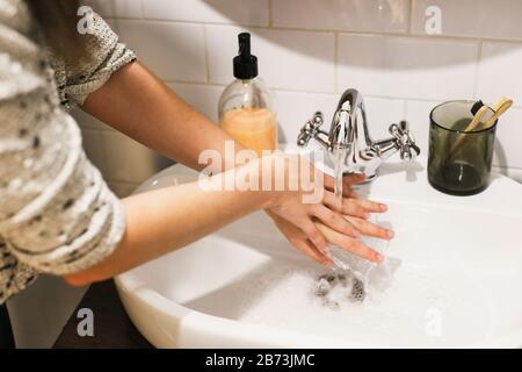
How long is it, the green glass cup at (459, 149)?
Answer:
0.4 ft.
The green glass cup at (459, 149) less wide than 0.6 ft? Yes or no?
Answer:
Yes.
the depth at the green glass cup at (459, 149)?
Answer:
4.1 ft.
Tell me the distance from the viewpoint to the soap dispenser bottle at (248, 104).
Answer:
4.3 ft.
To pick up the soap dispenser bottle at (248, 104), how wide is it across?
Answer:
0.2 ft.
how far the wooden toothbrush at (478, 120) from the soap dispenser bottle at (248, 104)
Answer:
0.9 ft.
